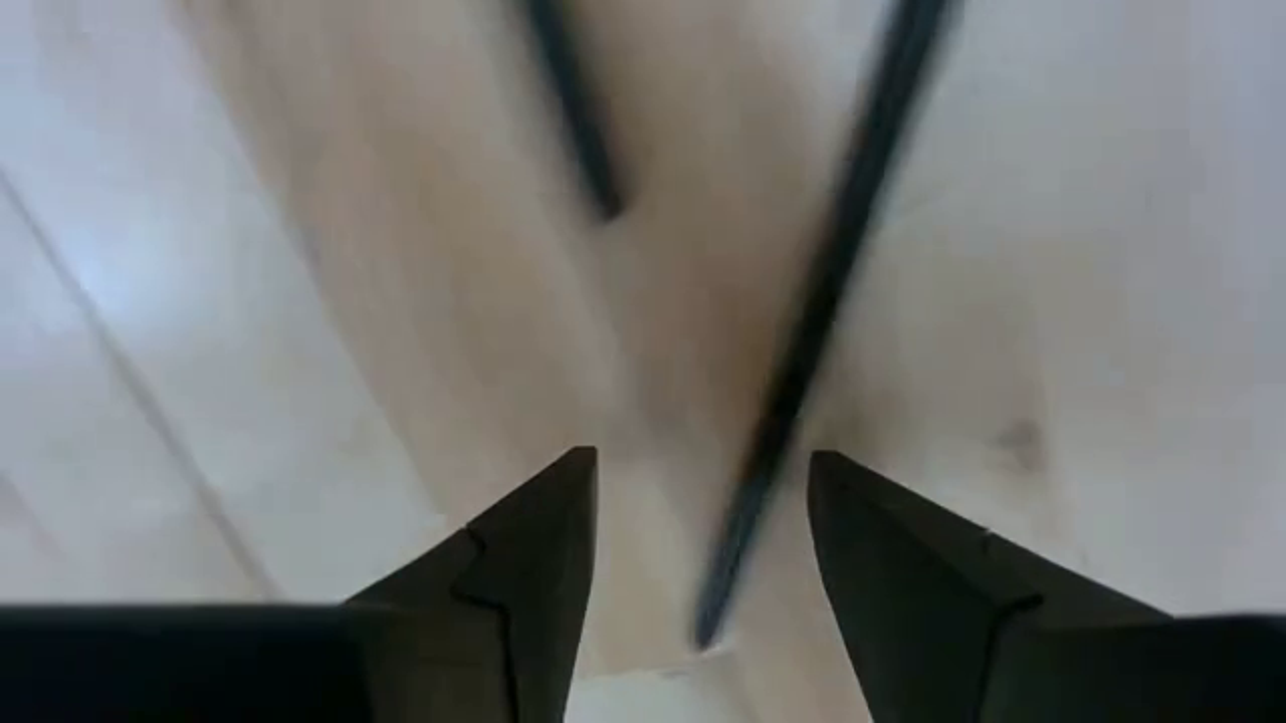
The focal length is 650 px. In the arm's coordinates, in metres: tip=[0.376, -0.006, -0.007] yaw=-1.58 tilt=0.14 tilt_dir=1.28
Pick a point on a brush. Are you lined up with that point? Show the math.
Brush: at (806, 344)
Where the gripper would land: (707, 463)
Error right in the image: about 0.015 m
Error up in the image: about 0.022 m
Image right, in the arm's axes = (cos(yaw), sin(yaw)) = (cos(-1.58), sin(-1.58)) = (-0.009, -1.000)
Image up, in the arm's axes = (-sin(yaw), cos(yaw)) = (1.000, -0.009)
Move = error right * image right + error up * image up = 0.015 * (-0.009, -1.000) + 0.022 * (1.000, -0.009) = (0.022, -0.015) m
New position = tip + move = (0.376, -0.006) + (0.022, -0.015) = (0.398, -0.021) m
Length of the move = sqrt(0.022^2 + (-0.015)^2) = 0.027 m
Lined up (within 0.02 m)? 0.027 >= 0.02, so no
